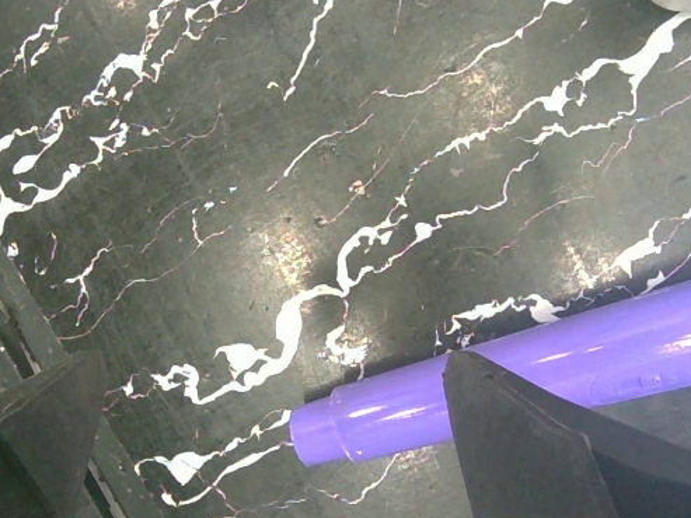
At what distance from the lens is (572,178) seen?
243 mm

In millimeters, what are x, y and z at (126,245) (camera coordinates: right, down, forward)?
(-102, -6, 274)

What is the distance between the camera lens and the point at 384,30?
249mm

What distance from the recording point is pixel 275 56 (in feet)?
0.841

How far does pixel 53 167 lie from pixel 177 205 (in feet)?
0.216

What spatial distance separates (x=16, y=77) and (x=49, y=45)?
23 millimetres

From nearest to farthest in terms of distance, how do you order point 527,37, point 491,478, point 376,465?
point 491,478, point 527,37, point 376,465

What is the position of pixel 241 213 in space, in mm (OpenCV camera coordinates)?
(-46, -20, 264)

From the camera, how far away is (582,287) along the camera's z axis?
245 mm

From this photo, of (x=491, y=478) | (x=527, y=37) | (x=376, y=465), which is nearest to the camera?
(x=491, y=478)

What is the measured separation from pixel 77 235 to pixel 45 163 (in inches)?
1.50

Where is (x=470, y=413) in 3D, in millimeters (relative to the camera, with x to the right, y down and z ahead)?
(26, 33, 131)

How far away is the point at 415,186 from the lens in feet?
0.827

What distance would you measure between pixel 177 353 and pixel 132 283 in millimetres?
39

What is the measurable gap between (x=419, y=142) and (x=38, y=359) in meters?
0.212

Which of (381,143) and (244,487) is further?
(244,487)

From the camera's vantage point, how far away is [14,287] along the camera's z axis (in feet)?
0.945

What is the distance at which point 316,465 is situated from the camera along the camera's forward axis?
26.8 cm

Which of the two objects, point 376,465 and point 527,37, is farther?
point 376,465

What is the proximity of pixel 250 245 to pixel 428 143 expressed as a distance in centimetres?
8.6

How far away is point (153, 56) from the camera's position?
0.265 meters

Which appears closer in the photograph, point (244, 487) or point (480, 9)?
point (480, 9)

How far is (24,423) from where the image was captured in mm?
96
